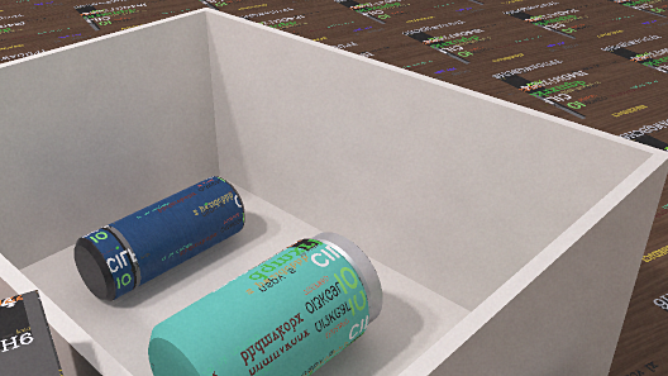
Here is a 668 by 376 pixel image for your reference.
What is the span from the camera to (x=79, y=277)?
54.8cm

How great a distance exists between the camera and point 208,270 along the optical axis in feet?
1.835

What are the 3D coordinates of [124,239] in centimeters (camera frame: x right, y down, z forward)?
(-15.5, 3.8, 50.9)

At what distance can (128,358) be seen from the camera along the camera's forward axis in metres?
0.473

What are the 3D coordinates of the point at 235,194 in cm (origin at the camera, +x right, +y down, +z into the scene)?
(-8.2, 0.5, 57.3)

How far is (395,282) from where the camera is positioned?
54.9 centimetres

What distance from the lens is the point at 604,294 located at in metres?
0.382

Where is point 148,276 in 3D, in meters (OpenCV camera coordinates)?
(-0.141, 0.067, 0.524)

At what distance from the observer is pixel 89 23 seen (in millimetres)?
1116

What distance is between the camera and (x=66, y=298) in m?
0.527

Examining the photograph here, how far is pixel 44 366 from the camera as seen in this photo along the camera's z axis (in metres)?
0.206

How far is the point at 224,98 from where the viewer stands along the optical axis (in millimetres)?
633
